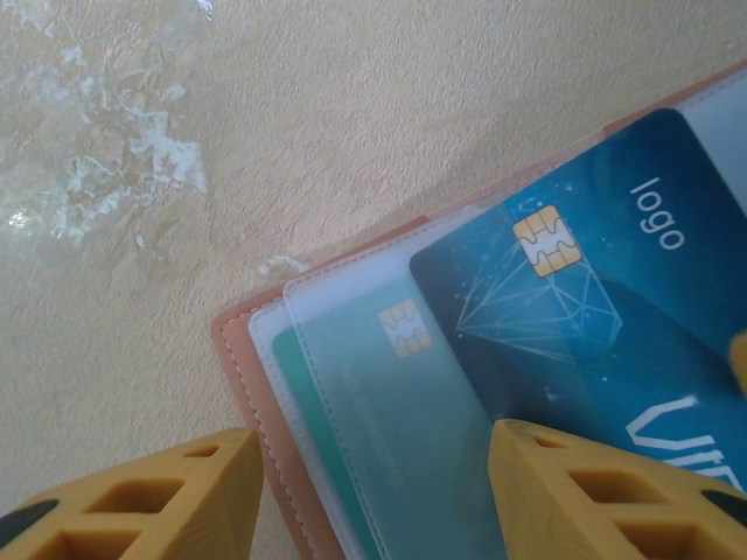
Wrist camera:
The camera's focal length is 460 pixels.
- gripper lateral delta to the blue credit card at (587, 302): 40 mm right
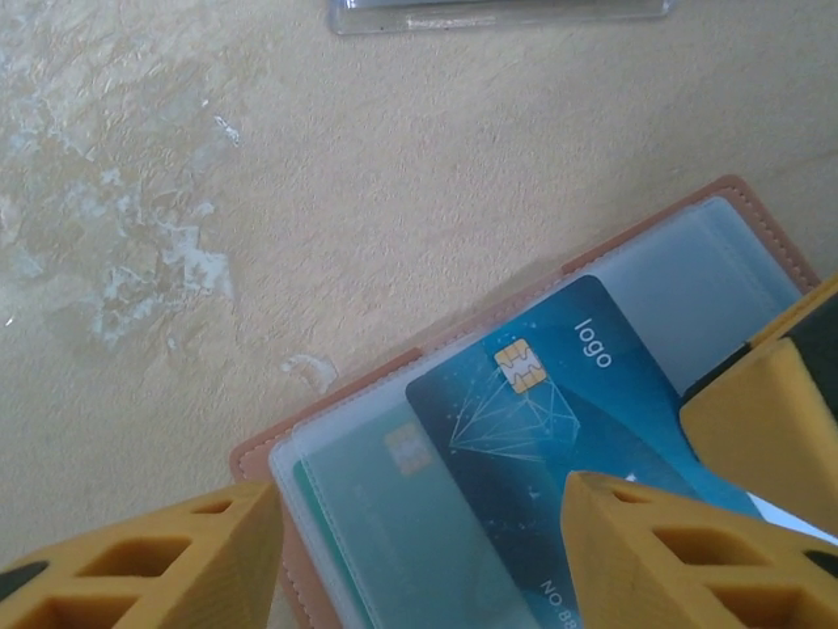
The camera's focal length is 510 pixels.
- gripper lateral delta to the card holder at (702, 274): 73 mm right
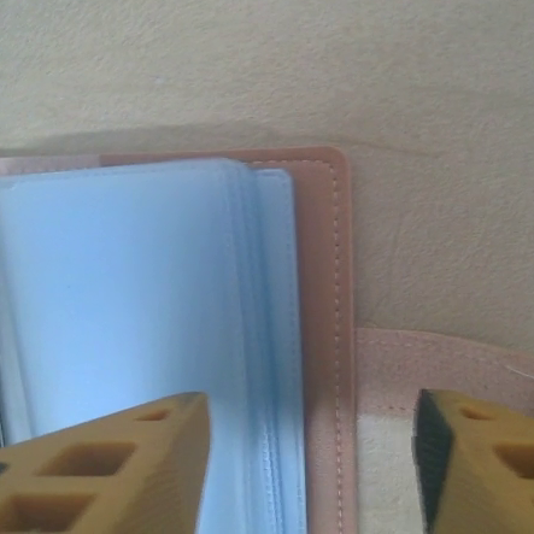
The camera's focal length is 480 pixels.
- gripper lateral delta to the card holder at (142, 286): 38 mm left
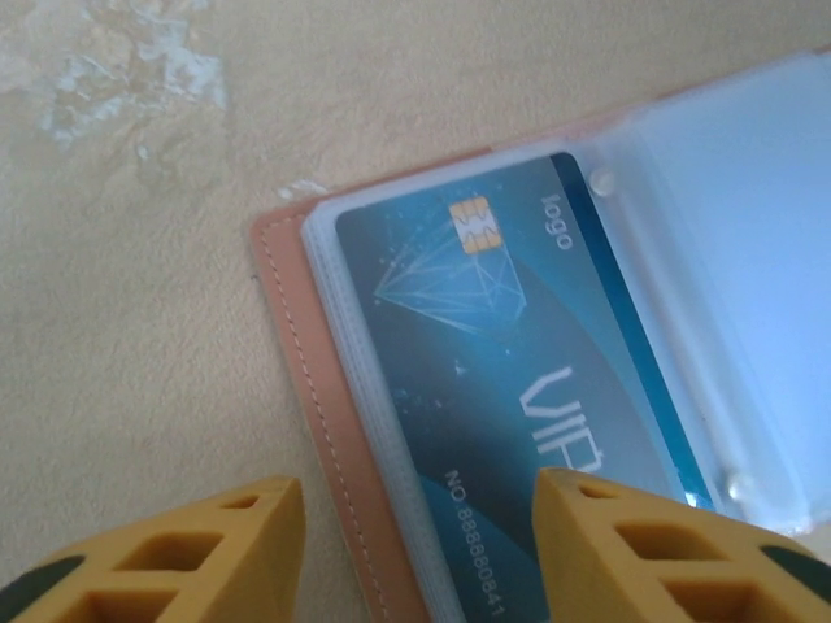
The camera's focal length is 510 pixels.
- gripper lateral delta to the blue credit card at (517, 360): 20 mm right
